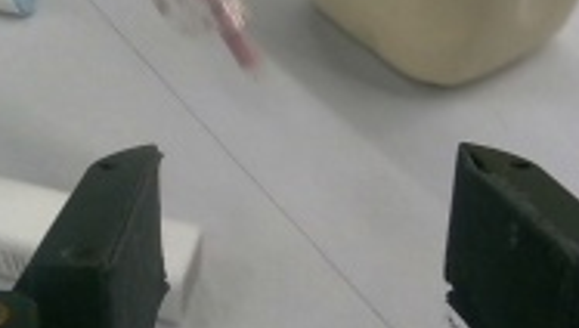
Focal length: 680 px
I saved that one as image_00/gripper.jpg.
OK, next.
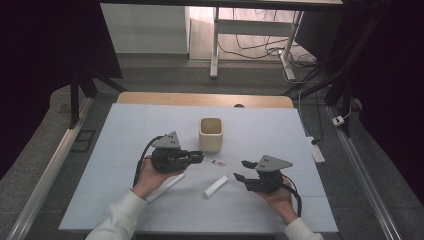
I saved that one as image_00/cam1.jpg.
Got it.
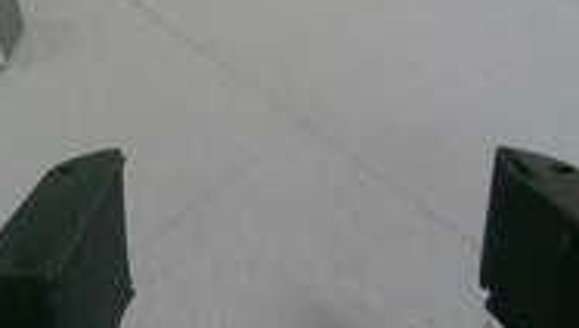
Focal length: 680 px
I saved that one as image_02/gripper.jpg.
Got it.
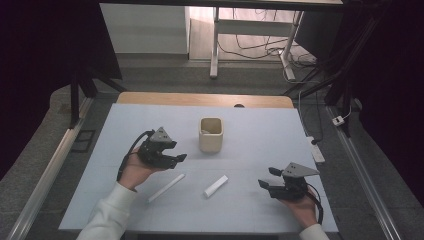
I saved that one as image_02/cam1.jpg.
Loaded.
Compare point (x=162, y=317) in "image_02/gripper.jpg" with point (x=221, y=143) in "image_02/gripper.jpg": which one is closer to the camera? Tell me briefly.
Looks like point (x=162, y=317) in "image_02/gripper.jpg".
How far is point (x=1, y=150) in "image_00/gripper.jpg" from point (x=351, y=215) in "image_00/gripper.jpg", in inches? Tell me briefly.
Roughly 4.3 in.
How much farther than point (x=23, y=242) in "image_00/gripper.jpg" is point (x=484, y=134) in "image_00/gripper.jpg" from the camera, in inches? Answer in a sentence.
My estimate is 2.7 in.
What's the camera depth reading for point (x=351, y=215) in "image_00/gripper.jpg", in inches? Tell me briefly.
Approximately 7.8 in.
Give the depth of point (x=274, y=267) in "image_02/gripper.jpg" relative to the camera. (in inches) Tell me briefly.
Roughly 5.9 in from the viewpoint.
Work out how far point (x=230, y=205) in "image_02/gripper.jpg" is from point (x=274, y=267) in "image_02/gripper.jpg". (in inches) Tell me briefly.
About 0.8 in, straight-line.
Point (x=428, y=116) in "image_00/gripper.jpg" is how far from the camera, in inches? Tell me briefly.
Roughly 9.1 in.
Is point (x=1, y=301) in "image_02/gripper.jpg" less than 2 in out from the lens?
No
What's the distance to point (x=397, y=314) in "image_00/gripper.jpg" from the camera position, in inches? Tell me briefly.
Depth: 7.0 in.
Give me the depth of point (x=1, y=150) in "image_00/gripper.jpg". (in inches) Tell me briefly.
Maybe 8.0 in.
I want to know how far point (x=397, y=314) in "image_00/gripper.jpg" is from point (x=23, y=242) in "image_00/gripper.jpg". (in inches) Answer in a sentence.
It's about 3.8 in.
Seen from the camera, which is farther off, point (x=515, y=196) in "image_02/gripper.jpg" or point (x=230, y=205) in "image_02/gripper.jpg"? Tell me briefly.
Farther: point (x=230, y=205) in "image_02/gripper.jpg"
